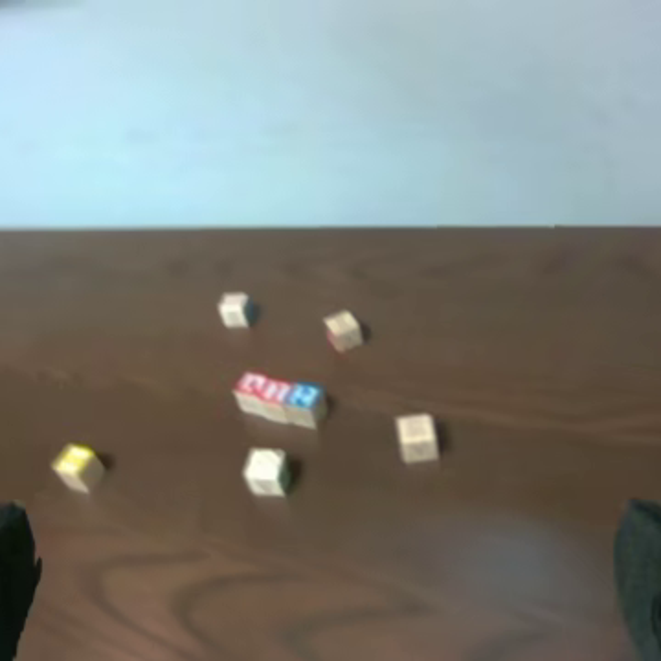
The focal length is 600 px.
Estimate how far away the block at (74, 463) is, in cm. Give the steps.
Actual size ≈ 4.6 cm
Endpoints: (62, 451), (94, 484)
Size in the image = √((94 - 62)² + (484 - 451)²) = 46 px
Depth = focal length × actual size / size in the image = 600 × 4.6 / 46 = 60.0 cm
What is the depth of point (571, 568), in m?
0.440
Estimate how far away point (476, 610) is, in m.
0.431
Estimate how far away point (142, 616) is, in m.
0.483
